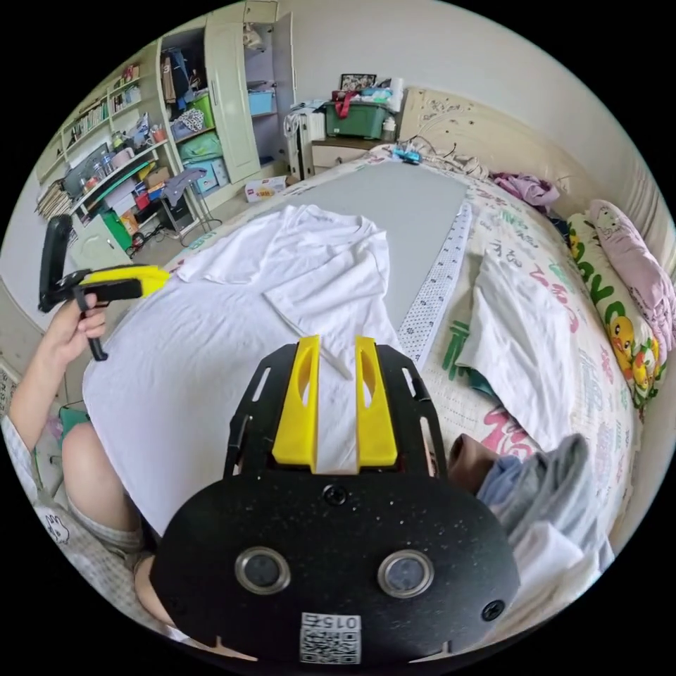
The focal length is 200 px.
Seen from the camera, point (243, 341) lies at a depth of 27.2 cm.
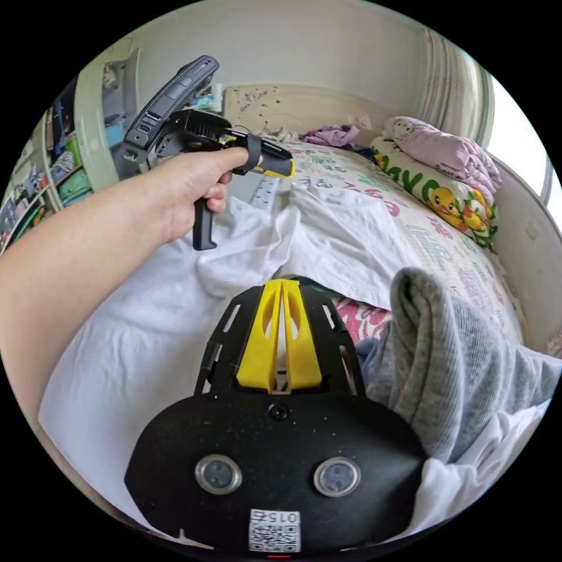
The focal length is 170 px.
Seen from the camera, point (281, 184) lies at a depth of 48.2 cm.
